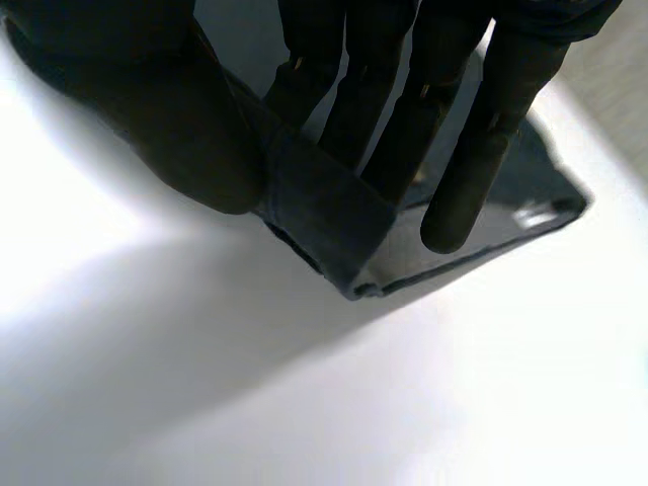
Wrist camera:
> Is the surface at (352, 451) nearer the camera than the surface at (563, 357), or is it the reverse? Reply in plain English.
Of the surface at (352, 451) and the surface at (563, 357), the lower depth value goes to the surface at (352, 451).
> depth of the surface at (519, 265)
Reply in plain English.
In camera coordinates, the surface at (519, 265) has a depth of 0.309 meters.
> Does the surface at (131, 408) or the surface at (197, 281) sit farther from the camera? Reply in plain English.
Out of the surface at (131, 408) and the surface at (197, 281), the one further from the camera is the surface at (197, 281).
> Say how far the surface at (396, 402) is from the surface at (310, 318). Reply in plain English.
The vector from the surface at (396, 402) to the surface at (310, 318) has a length of 0.062 meters.
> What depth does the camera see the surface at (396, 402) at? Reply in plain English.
From where the picture was taken, the surface at (396, 402) is about 0.203 meters away.
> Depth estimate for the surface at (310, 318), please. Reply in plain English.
Seen from the camera, the surface at (310, 318) lies at a depth of 0.202 meters.
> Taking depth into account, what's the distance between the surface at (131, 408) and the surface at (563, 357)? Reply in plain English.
The surface at (131, 408) and the surface at (563, 357) are 0.278 meters apart.
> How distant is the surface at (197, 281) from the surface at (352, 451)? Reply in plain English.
distance from the surface at (352, 451) to the surface at (197, 281) is roughly 0.106 meters
